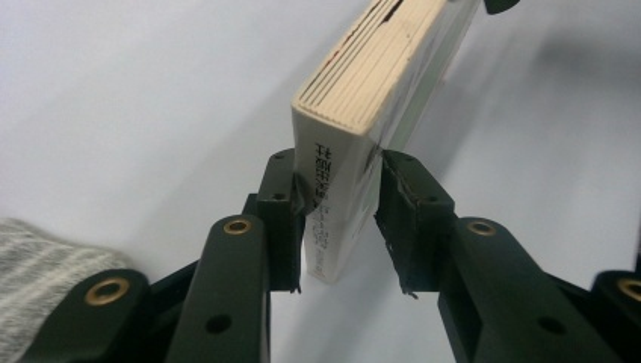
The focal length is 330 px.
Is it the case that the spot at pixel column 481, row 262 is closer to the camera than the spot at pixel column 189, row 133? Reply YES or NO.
YES

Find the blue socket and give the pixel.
There isn't a blue socket in this view.

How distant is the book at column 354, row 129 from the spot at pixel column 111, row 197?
Approx. 17.2 cm

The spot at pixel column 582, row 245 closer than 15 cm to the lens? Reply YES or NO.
NO

